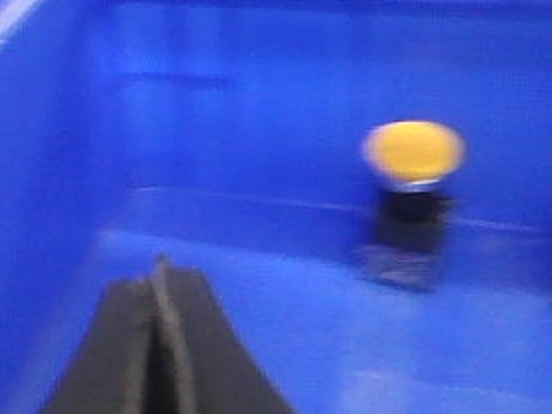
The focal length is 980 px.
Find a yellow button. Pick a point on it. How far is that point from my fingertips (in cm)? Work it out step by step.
Where the fingertips would meet: pixel (156, 349), depth ≈ 11.7 cm
Yellow button: pixel (411, 153), depth ≈ 42.4 cm
Ahead = object depth − fingertip depth = 42.4 − 11.7 = 30.7 cm
Right of the fingertips ≈ 11.2 cm
Down from the fingertips ≈ -0.2 cm
Total distance = √(ahead² + right² + down²) = √(30.7² + 11.2² + (-0.2)²) = 32.7 cm
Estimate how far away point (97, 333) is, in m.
0.099
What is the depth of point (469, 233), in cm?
47.9
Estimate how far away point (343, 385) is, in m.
0.416
